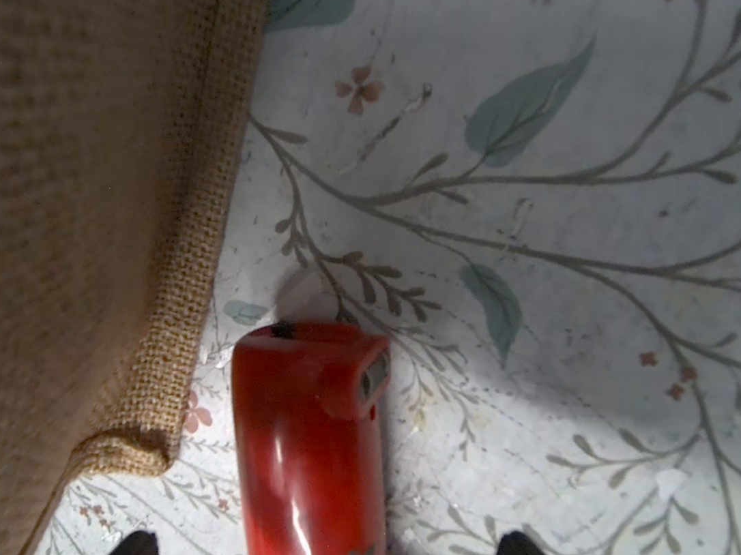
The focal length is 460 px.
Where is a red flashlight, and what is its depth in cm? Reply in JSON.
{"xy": [308, 497], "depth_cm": 10.0}
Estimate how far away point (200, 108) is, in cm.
11.7
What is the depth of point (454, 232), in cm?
11.6
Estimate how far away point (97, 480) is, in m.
0.158
